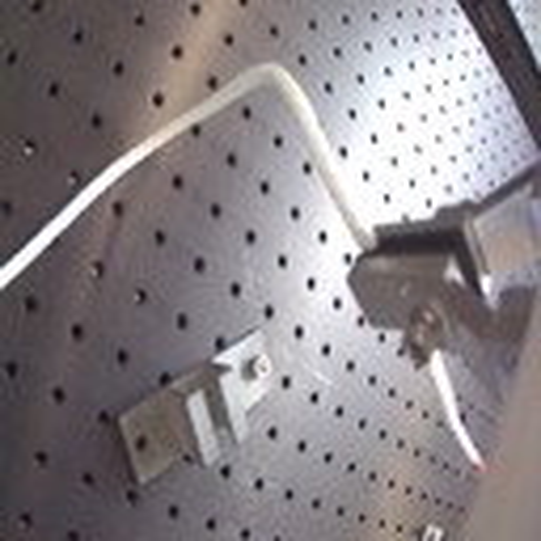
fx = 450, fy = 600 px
Next: the spot at pixel x=281, y=302 or the spot at pixel x=166, y=492, which is closer to the camera? Tell me briefly.
=> The spot at pixel x=166, y=492 is closer.
Estimate the real-world distance between the spot at pixel x=166, y=492 and the spot at pixel x=281, y=302. (Unit: centimeters) Tell me briefly.
=> Close to 10.8 centimeters.
The spot at pixel x=128, y=424 is how far from the camera (centimeters)? Tell me briefly.
=> 21.0 centimeters, roughly.
Which is closer to the camera if you compare the spot at pixel x=112, y=302 and the spot at pixel x=251, y=221? Tell me briefly.
=> the spot at pixel x=112, y=302
how far away is the spot at pixel x=251, y=221 from the spot at pixel x=217, y=44
(Unit: centimeters) Tell me briefly.
=> approx 8.2 centimeters
How far into the scene is the spot at pixel x=217, y=44, counting from the camera (centimeters)? Tell me briefly.
=> The camera is 24.6 centimeters from the spot at pixel x=217, y=44.
From the camera, how far is the spot at pixel x=297, y=399 (centimeters)? Tell me briefly.
=> Roughly 27.7 centimeters.
Distance between the spot at pixel x=128, y=424 and the spot at pixel x=112, y=302 please
(Unit: centimeters) Tell me briefly.
=> They're about 4.7 centimeters apart.
